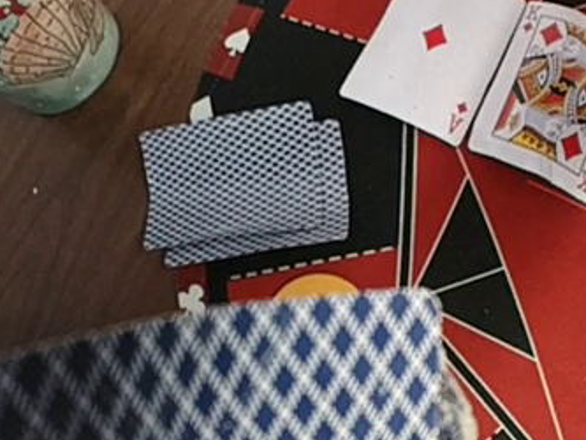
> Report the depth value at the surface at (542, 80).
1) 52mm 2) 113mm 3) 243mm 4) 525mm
3) 243mm
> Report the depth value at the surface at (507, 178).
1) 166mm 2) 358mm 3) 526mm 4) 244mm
4) 244mm
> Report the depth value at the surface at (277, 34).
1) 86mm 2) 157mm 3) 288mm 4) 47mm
3) 288mm
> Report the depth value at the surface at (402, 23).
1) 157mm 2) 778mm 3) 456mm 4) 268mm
4) 268mm
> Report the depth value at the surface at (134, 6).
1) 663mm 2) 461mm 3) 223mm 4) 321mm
4) 321mm
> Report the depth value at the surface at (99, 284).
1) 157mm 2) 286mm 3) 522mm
2) 286mm
